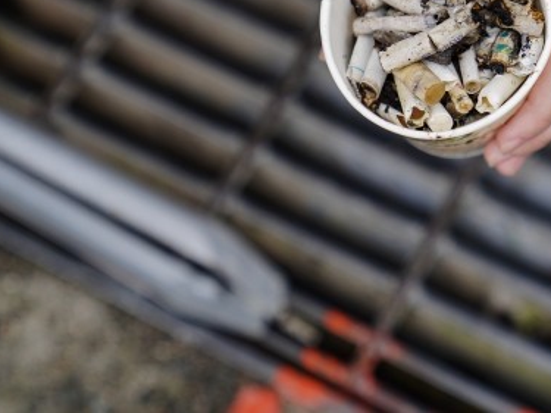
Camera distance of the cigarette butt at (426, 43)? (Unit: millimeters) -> 648 millimeters
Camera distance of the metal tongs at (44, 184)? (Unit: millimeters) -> 833 millimeters
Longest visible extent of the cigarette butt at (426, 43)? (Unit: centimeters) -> 3 centimeters
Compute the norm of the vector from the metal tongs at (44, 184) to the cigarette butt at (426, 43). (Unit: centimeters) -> 25 centimeters
